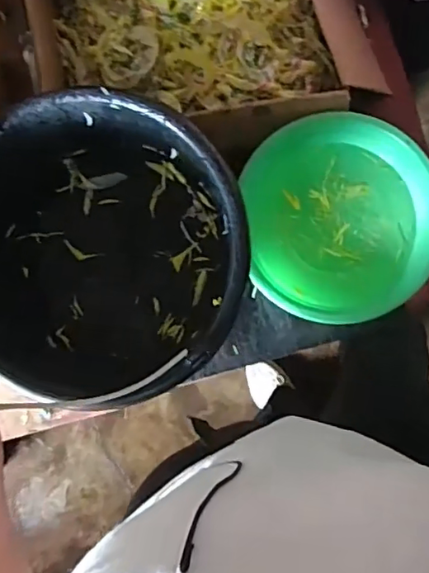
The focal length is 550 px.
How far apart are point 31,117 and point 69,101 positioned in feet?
0.13

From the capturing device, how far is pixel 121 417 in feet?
4.63

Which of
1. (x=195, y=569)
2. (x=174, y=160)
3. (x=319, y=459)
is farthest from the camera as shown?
(x=174, y=160)

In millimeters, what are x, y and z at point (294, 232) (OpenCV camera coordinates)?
(98, -67, 651)

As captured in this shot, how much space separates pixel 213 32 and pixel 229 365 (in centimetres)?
39.5

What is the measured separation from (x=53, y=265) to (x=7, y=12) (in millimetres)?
415

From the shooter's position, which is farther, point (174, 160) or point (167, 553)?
point (174, 160)

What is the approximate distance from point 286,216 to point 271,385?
72.0 cm

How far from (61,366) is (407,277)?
0.40 m

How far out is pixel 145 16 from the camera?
0.60 m

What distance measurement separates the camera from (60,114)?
0.51 metres

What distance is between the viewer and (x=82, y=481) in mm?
1407

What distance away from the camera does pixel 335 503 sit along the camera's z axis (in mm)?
274

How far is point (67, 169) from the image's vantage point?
58.0 centimetres

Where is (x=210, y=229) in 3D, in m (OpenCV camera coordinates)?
(-0.002, -0.060, 0.560)

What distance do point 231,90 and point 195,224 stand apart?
0.541 feet

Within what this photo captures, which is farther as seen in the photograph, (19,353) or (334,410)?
(334,410)

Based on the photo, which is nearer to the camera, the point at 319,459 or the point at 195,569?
the point at 195,569

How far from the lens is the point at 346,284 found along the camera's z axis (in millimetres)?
635

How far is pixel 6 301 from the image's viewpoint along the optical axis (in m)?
0.57

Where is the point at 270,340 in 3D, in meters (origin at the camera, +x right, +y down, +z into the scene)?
(0.072, 0.066, 0.687)

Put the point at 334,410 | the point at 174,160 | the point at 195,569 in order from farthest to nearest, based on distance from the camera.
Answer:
1. the point at 334,410
2. the point at 174,160
3. the point at 195,569

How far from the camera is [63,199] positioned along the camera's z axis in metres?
0.59
